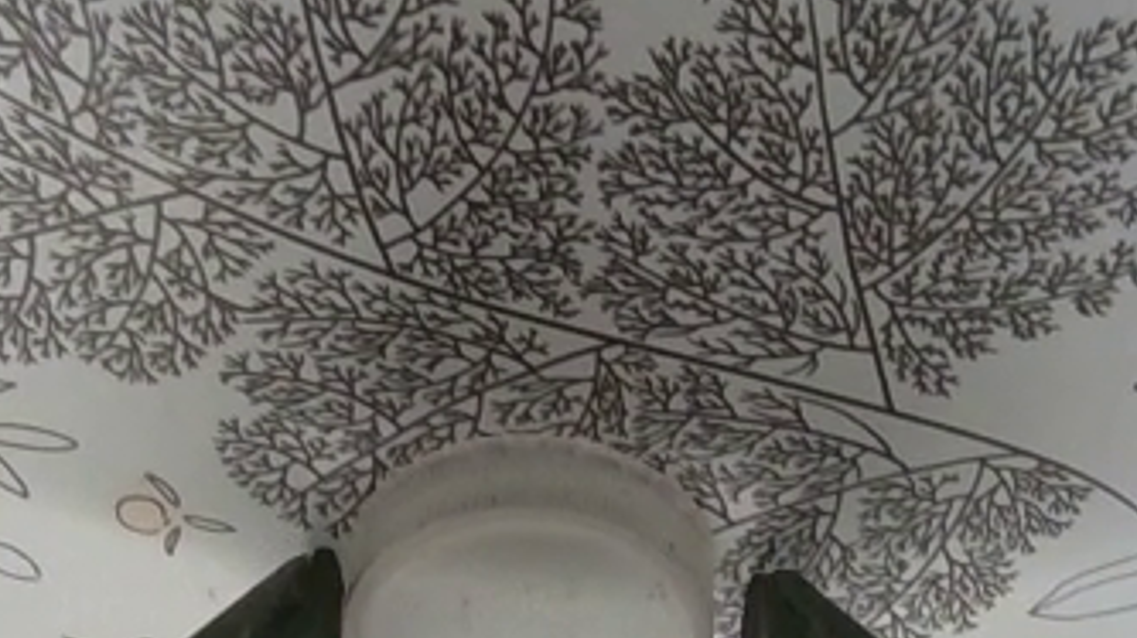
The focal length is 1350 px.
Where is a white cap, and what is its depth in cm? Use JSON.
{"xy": [530, 602], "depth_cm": 13.6}
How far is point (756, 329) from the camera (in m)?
0.130
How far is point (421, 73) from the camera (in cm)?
11.4
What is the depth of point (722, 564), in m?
0.149
